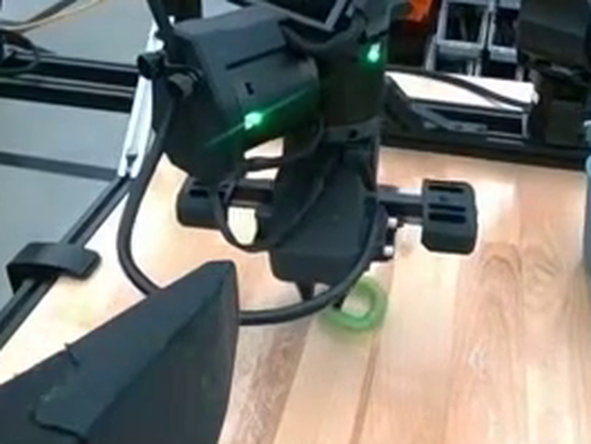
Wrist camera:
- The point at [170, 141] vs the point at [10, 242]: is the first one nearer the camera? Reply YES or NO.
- YES
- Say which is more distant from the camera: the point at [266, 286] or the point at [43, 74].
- The point at [43, 74] is further away.
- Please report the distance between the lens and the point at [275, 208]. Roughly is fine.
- 411 mm or so.
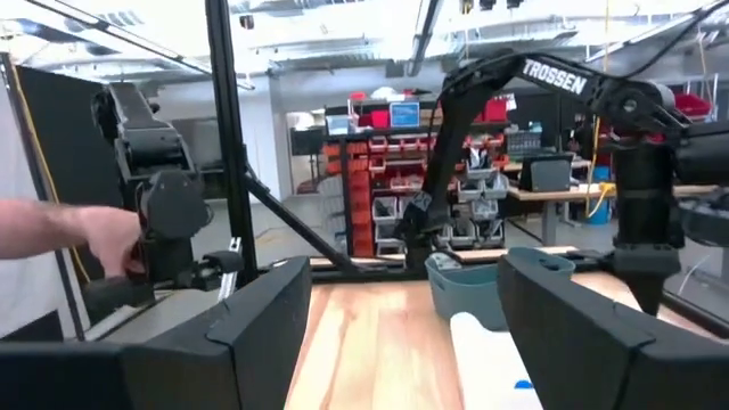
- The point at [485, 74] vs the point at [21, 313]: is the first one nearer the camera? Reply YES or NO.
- YES
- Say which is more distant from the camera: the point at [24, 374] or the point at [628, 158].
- The point at [628, 158] is further away.
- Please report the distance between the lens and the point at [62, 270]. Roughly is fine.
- 2369 mm or so.
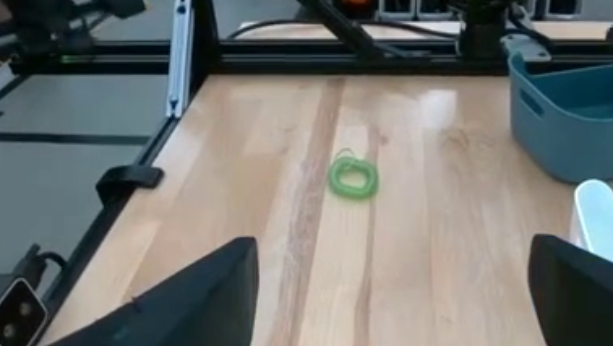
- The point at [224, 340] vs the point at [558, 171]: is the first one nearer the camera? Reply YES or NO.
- YES
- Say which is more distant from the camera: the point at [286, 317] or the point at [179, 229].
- The point at [179, 229] is further away.
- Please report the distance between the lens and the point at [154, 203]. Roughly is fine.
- 502 mm or so.
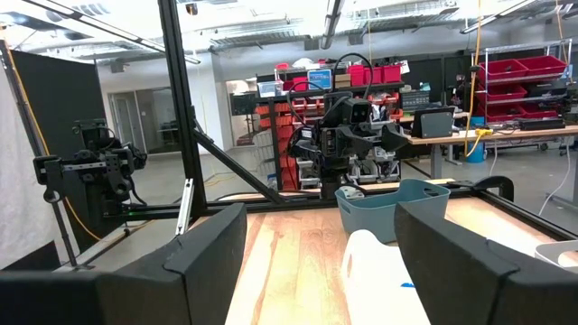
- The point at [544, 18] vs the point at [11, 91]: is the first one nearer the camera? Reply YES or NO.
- NO
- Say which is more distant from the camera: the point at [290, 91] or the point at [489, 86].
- The point at [489, 86] is further away.
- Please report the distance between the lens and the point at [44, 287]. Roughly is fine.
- 35 mm or so.
